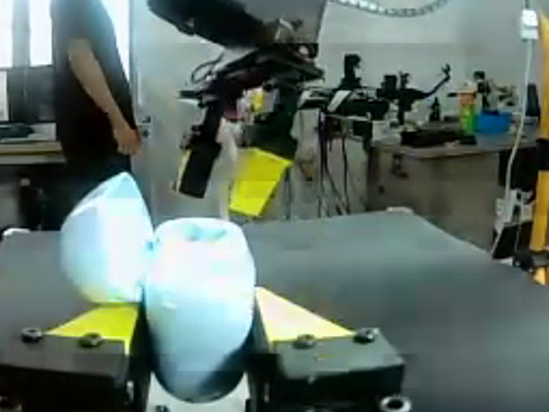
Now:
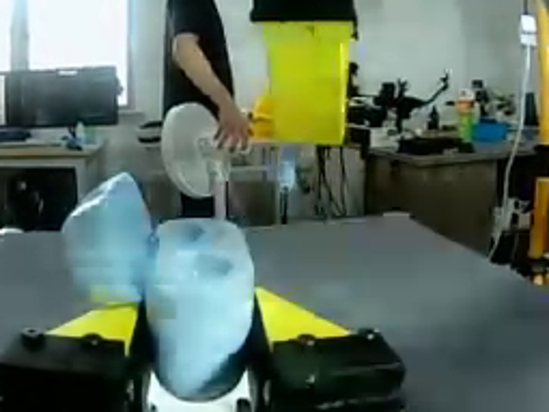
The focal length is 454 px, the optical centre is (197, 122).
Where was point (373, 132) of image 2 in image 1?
[375, 124]
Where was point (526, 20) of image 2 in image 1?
[527, 14]
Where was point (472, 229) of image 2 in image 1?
[475, 220]
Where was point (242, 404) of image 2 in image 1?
[248, 403]
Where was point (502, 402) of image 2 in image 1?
[499, 399]
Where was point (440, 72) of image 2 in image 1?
[441, 63]
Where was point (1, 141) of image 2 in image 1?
[4, 137]
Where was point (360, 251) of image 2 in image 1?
[363, 248]
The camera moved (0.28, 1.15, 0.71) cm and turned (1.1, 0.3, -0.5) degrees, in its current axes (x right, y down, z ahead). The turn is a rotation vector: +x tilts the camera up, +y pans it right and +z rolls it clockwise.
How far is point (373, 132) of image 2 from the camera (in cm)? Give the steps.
Match in image 1: (375, 124)
Lens distortion: too large to triangulate
Depth by eye ≈ 185.2 cm
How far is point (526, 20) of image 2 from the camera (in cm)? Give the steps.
Match in image 1: (527, 14)
Lens distortion: too large to triangulate
Depth by eye ≈ 79.5 cm
